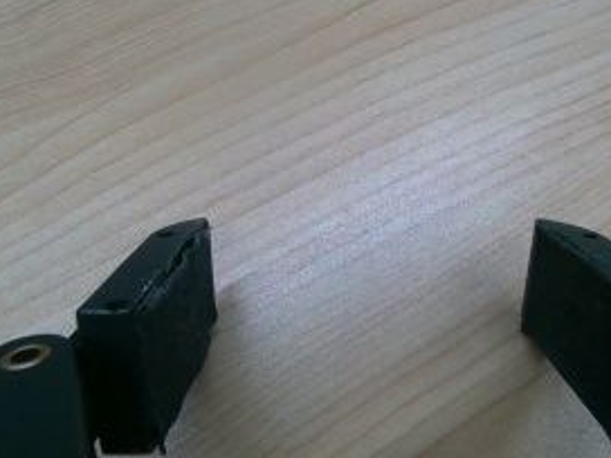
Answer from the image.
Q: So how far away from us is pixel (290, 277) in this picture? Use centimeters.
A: 11.1 cm
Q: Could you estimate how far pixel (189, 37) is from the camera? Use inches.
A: 5.9 in
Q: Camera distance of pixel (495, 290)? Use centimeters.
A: 10.8 cm
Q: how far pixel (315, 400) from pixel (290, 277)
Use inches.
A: 1.1 in
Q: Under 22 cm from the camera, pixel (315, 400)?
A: Yes
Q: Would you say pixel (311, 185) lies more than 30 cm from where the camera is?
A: No
